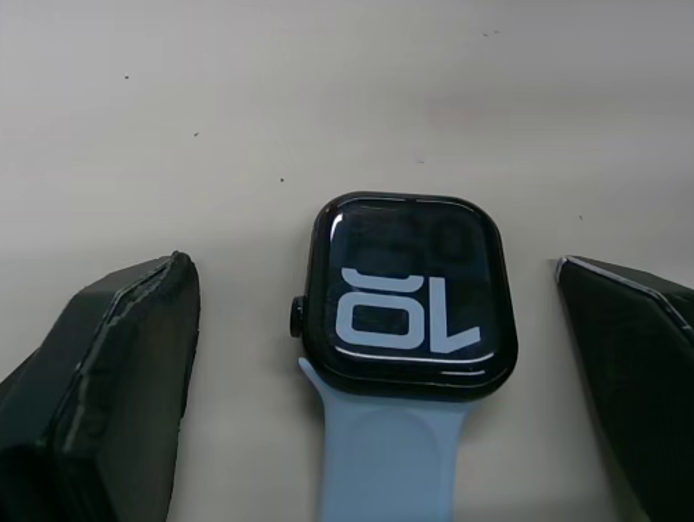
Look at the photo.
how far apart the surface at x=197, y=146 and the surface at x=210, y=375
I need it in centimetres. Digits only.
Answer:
5.0
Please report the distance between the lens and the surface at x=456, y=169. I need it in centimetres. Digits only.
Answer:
11.3
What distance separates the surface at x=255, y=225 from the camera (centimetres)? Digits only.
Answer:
10.6
